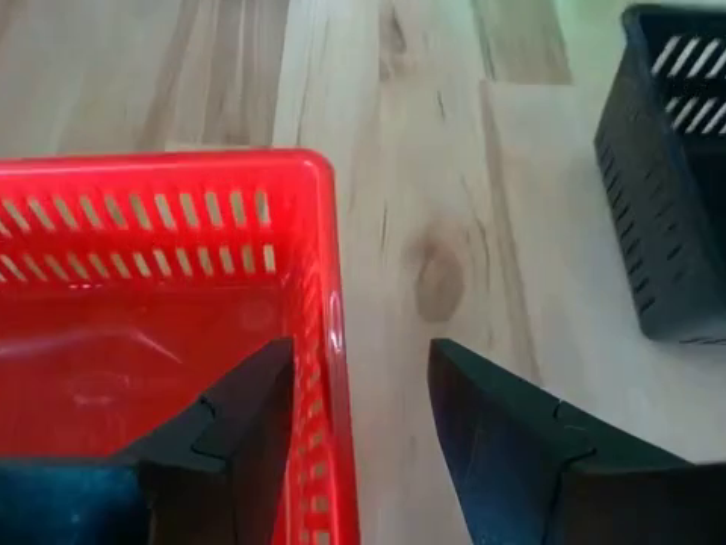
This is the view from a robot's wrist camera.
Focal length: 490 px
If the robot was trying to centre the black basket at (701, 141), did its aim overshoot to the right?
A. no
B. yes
A.
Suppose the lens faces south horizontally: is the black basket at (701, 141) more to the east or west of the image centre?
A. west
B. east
A.
